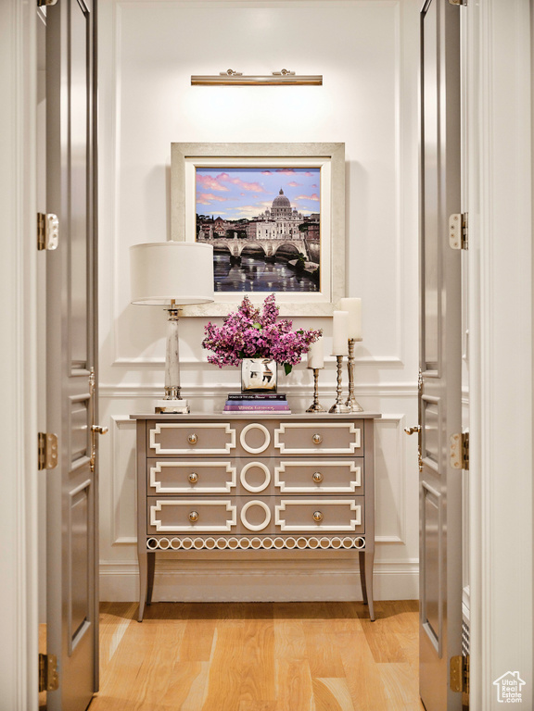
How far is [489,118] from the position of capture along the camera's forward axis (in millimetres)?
1573

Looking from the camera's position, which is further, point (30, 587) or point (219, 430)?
point (219, 430)

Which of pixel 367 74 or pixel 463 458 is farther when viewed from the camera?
pixel 367 74

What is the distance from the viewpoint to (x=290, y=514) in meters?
2.78

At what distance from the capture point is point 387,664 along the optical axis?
7.83ft

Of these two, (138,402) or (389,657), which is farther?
(138,402)

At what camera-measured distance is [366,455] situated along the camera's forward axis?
279cm

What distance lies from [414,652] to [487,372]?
150 centimetres

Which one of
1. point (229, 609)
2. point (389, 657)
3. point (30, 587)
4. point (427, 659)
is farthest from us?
point (229, 609)

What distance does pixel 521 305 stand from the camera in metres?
1.57

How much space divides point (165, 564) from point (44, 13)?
258cm

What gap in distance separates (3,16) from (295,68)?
197 centimetres

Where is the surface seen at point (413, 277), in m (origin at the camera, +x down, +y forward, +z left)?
(-0.41, 3.21, -0.78)

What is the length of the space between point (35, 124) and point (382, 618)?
2.55 m

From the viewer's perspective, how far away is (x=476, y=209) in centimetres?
161

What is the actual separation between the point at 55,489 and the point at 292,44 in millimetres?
2610

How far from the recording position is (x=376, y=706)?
2070 mm

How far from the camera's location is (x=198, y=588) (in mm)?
3123

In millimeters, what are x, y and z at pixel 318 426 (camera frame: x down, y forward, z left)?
(326, 2791, -237)

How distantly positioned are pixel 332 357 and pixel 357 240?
0.64 metres

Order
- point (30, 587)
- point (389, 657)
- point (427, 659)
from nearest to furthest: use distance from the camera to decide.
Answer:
point (30, 587) < point (427, 659) < point (389, 657)

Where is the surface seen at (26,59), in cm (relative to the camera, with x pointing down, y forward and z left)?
(-76, 156, 62)

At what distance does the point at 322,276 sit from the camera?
10.5 feet
